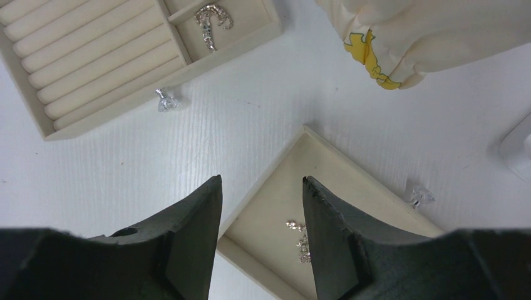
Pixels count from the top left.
Query: How far is it from the fingertips to the jewelry seen at column 201, row 15 (cm)? No need to be exact. Just the number.
Result: 16
Query: Estimate how far the cream cloth seen at column 412, row 37 sits to the left or right of the gripper tips. Answer in cm. No need to be exact.
Result: right: 5
